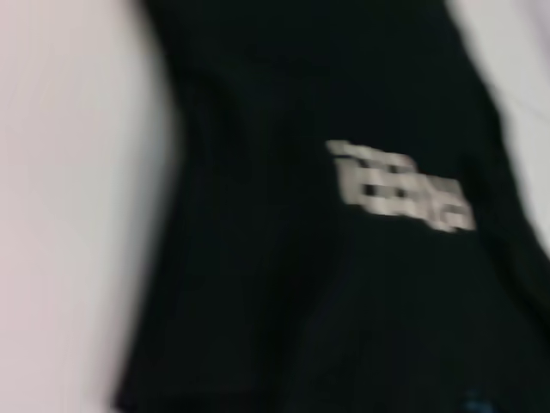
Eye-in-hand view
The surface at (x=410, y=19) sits 53.5 centimetres from the camera.
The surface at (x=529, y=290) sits 48.7 centimetres from the camera.
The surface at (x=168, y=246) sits 23.2 centimetres from the camera.
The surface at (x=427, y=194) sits 41.8 centimetres from the camera.
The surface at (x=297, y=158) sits 31.2 centimetres from the camera.
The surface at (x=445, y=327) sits 36.4 centimetres from the camera.
